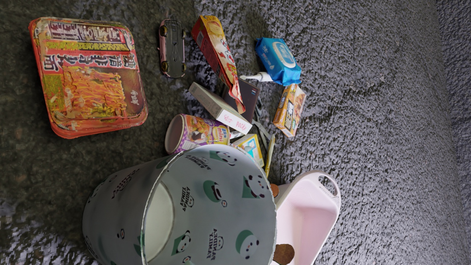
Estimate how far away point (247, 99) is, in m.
0.81
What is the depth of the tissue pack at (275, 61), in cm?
92.4
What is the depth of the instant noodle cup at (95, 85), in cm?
56.1
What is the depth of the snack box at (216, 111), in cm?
71.1
